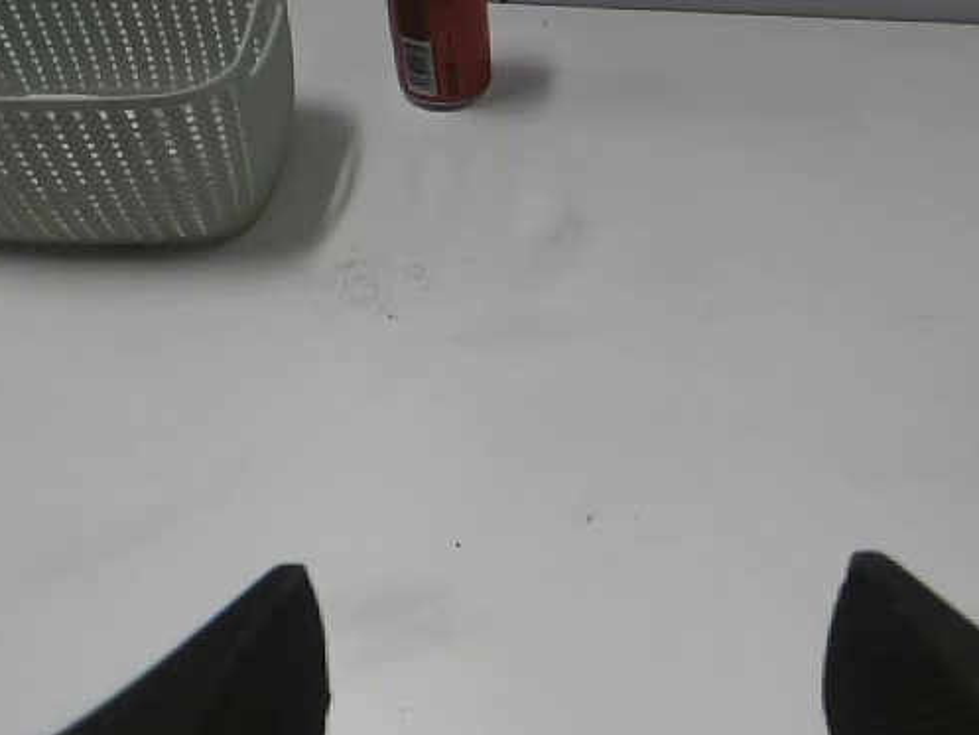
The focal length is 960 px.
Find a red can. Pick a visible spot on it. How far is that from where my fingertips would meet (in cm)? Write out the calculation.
Where the fingertips would meet: pixel (582, 639), depth ≈ 12.1 cm
Red can: pixel (442, 50), depth ≈ 53.1 cm
Forward = object depth - fingertip depth = 53.1 - 12.1 = 41.0 cm
Right of the fingertips ≈ -8.0 cm
Down from the fingertips ≈ -23.7 cm
Distance = √(forward² + right² + down²) = √(41.0² + (-8.0)² + (-23.7)²) = 48.0 cm
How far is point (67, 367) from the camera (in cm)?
43.4
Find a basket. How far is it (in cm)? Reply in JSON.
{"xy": [134, 136], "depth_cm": 41.1}
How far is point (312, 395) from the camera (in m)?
0.424
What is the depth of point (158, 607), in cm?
35.5
